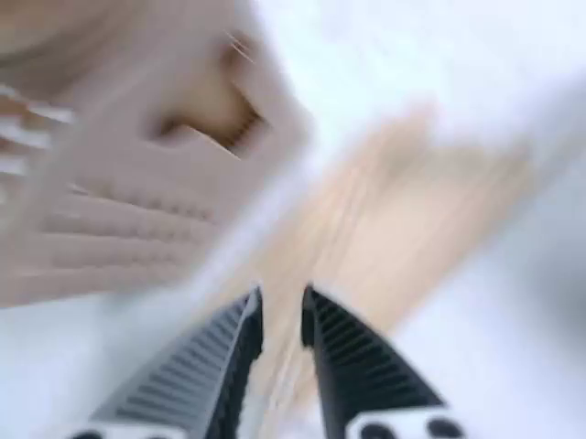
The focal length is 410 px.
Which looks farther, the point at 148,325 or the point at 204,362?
the point at 148,325

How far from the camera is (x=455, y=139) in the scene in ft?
0.752

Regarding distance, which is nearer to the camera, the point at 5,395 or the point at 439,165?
the point at 439,165

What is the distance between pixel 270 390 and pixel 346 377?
0.169 m

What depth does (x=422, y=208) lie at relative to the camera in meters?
0.229

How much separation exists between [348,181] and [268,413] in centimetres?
14.4

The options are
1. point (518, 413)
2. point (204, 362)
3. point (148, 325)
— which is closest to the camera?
point (204, 362)

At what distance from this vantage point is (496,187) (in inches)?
8.70

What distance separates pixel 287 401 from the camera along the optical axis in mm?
240

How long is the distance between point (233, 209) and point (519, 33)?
18.8 centimetres

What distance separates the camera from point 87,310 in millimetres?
288

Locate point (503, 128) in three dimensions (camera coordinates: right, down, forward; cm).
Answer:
(11.3, -5.0, 22.4)

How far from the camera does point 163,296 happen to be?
0.273 meters

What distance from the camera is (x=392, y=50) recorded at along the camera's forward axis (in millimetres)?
246

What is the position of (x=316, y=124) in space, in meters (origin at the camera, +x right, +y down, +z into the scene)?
(0.014, -0.058, 0.251)

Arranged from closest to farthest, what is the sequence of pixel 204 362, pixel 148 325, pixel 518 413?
pixel 204 362
pixel 518 413
pixel 148 325

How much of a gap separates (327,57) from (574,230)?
0.548ft

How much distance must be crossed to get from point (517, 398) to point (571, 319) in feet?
0.156

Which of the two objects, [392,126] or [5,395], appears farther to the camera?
[5,395]

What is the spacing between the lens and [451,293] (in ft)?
0.726

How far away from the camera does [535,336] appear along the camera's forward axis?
0.686 ft

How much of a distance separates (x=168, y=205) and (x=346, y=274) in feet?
0.346

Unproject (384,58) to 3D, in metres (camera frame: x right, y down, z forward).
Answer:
(0.054, -0.096, 0.246)
